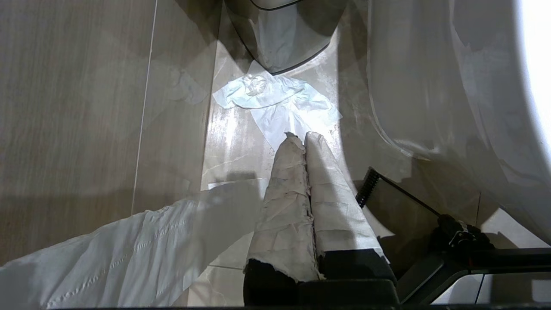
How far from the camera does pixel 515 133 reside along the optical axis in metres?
0.209

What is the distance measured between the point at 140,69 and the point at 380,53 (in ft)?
1.515

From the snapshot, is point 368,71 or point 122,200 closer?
point 122,200

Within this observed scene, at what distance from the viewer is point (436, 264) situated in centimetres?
40.1

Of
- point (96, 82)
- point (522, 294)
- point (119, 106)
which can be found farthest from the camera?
point (522, 294)

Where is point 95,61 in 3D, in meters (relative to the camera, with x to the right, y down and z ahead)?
(-0.162, -0.088, 0.251)

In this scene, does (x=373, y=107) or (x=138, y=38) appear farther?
(x=373, y=107)

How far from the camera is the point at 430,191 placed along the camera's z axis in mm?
629

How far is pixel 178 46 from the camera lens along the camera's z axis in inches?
16.44

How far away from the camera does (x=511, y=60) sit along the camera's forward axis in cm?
19.8

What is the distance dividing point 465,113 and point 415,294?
0.260 metres

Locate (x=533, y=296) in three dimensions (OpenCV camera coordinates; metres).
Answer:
(0.334, 0.178, 0.360)

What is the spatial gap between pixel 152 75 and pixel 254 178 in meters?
0.320

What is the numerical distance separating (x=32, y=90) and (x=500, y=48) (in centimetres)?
34.0

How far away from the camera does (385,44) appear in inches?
21.59

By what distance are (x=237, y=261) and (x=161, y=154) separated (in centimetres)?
33.2

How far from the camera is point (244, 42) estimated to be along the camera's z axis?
1.984 feet

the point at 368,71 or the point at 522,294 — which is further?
the point at 368,71

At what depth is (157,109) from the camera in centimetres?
37.7

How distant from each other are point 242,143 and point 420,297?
422 millimetres

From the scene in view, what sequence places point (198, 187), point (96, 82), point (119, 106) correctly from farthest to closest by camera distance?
point (198, 187) > point (119, 106) > point (96, 82)

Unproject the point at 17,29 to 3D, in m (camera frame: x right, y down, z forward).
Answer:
(-0.164, -0.083, 0.179)

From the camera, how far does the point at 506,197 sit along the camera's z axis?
10.55 inches
